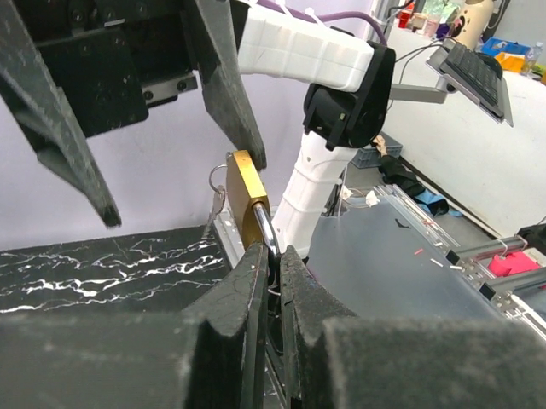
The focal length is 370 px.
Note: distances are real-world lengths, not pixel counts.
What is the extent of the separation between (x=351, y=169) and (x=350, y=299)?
7.100 feet

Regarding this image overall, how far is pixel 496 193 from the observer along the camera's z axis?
2.27 m

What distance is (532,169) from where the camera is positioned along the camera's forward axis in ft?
6.75

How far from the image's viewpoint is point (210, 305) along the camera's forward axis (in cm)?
8.4

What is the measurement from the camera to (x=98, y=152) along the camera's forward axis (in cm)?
66.6

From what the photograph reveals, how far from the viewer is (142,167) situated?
71.6 cm

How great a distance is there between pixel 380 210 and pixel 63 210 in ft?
2.44

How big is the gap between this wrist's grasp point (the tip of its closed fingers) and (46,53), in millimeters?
137

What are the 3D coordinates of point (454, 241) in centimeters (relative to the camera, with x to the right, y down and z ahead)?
(46.1, 9.4, 92.5)

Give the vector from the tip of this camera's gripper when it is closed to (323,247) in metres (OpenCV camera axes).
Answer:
(0.114, 0.077, 0.677)

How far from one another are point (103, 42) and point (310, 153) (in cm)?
34.3

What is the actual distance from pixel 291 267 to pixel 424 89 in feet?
2.76

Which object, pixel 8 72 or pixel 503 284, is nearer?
pixel 8 72

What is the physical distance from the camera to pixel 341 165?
0.50 meters

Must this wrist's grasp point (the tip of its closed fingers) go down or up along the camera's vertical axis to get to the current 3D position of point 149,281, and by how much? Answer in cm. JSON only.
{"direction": "down", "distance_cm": 12.1}

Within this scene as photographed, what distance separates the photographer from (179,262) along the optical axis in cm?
71.8

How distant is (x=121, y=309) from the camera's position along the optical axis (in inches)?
24.14

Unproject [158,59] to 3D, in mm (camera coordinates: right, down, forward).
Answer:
(-64, -81, 206)

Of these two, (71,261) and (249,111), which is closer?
(249,111)

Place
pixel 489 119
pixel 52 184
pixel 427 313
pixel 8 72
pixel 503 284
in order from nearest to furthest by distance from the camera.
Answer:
pixel 8 72, pixel 52 184, pixel 427 313, pixel 503 284, pixel 489 119

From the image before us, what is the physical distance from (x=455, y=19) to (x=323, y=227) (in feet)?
7.83

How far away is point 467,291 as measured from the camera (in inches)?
30.84

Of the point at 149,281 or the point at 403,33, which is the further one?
the point at 403,33

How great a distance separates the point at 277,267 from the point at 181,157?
638 millimetres

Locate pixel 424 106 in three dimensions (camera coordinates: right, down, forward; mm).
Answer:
(1115, -725, 2691)

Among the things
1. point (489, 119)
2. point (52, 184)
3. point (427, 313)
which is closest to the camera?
point (52, 184)

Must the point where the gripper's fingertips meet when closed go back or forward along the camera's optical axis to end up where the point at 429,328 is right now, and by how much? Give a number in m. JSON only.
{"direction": "back", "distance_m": 0.116}
